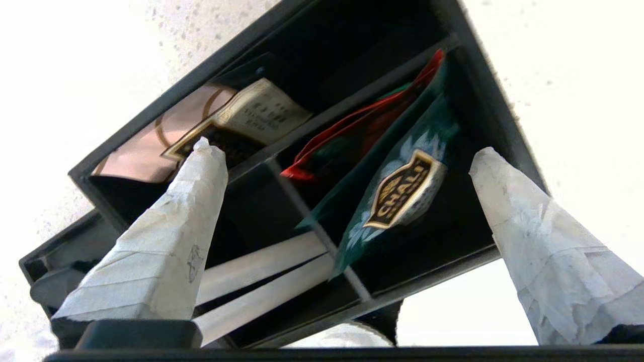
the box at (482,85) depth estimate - 0.12 m
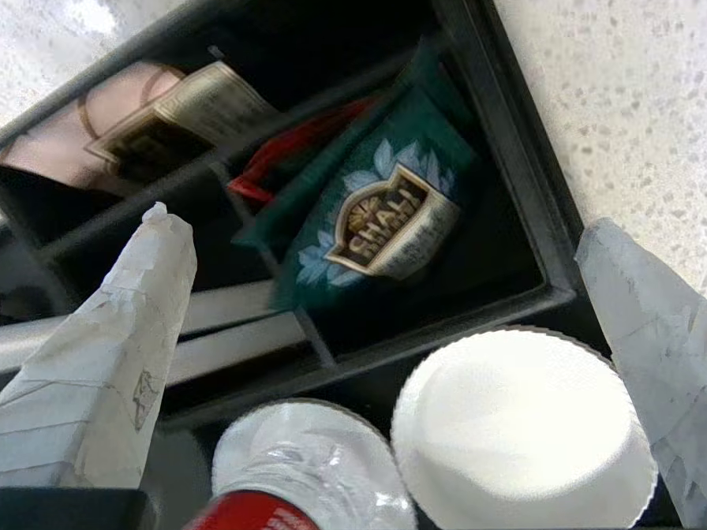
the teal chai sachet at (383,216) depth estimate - 0.16 m
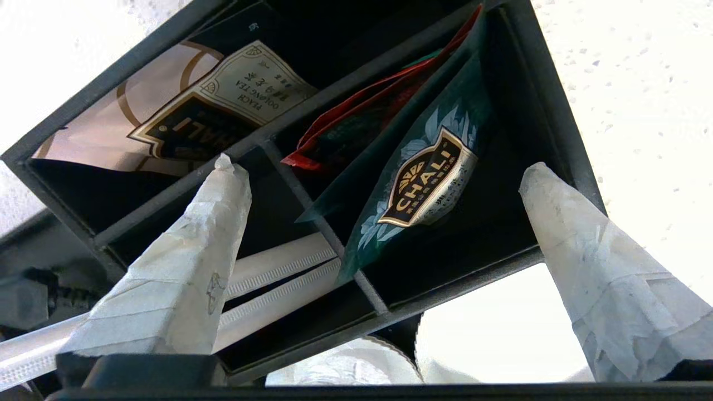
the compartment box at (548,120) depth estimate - 0.11 m
